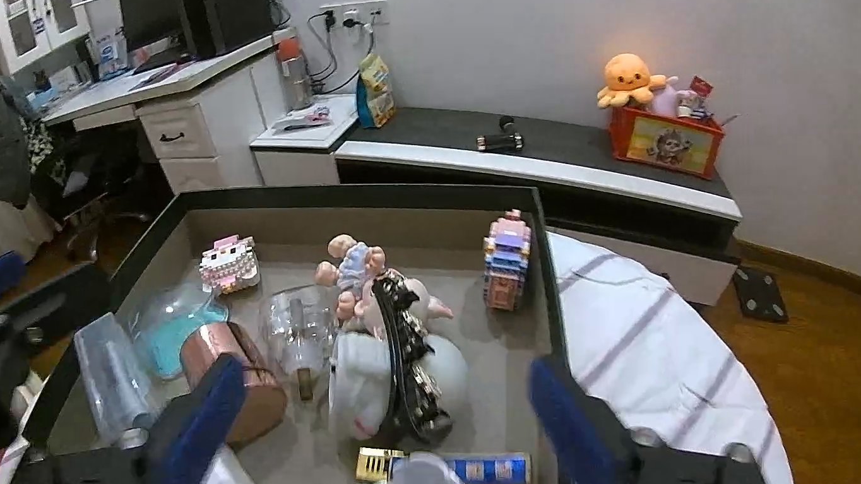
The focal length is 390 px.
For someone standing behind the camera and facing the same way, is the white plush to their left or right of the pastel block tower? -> left
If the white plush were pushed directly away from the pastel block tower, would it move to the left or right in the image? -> left
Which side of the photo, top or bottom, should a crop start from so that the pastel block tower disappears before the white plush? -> top
